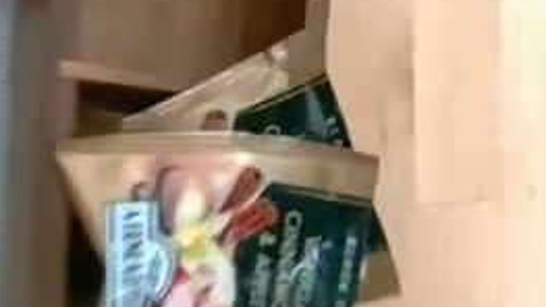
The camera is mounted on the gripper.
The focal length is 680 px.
[request] need distance the point at (15, 252) to the point at (241, 84)
A: 77 millimeters B: 111 millimeters
[reply] A
[request] What's the range from the camera to the point at (495, 19)?
A: 653 millimeters B: 1391 millimeters C: 306 millimeters D: 144 millimeters
[reply] C
[request] In this picture, how far from the camera is the point at (474, 30)?
A: 180 millimeters B: 501 millimeters C: 300 millimeters D: 108 millimeters
[reply] C
[request] Find the distance between the point at (241, 84) and the camera.
A: 50 millimeters B: 26 millimeters C: 97 millimeters D: 186 millimeters
[reply] D
[request] Which is further into the scene, the point at (15, 252) or the point at (482, 216)?
A: the point at (482, 216) B: the point at (15, 252)
[reply] A
[request] Please estimate how far the point at (482, 216) lies from the point at (495, 19).
A: 181 millimeters B: 85 millimeters
[reply] B
[request] Judge whether the point at (424, 148) lies more than 400 millimeters away from the camera.
A: Yes B: No
[reply] B
